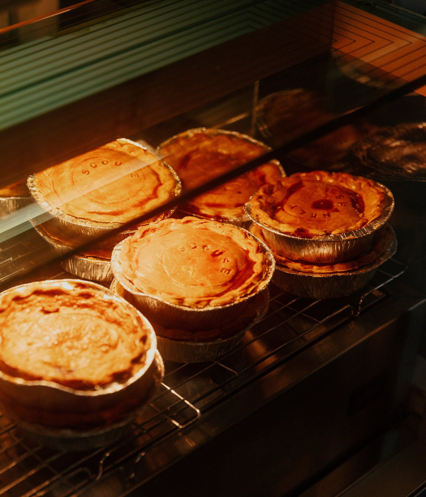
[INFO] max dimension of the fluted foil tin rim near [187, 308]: 11.8 cm
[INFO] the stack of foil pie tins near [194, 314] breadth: 12.1 cm
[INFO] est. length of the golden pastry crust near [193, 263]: 11.6 cm
